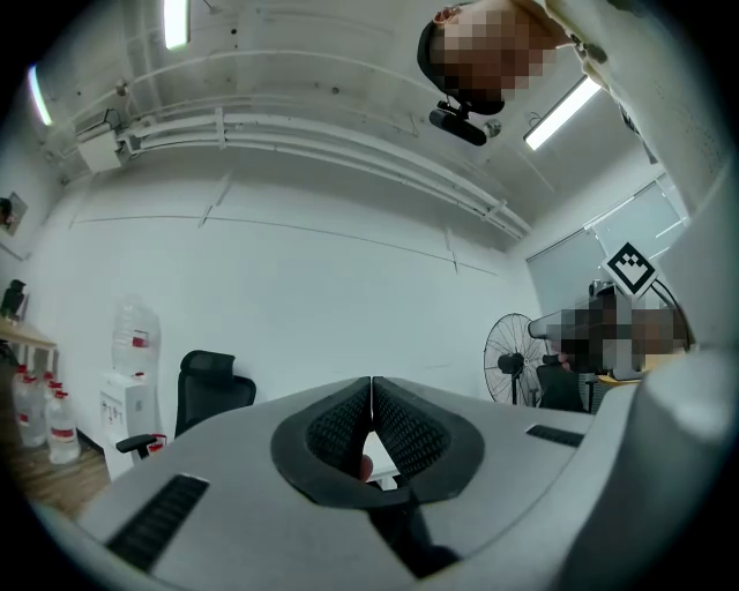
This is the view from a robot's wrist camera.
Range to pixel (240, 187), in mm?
Around 1409 mm.
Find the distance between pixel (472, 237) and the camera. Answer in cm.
Around 247.4 cm.
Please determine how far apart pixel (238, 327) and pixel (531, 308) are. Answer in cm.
Around 358.8 cm.
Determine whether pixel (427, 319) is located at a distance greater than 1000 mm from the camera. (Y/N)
Y.
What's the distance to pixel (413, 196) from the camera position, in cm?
Around 229.3 cm.
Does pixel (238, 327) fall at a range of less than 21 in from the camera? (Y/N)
N.
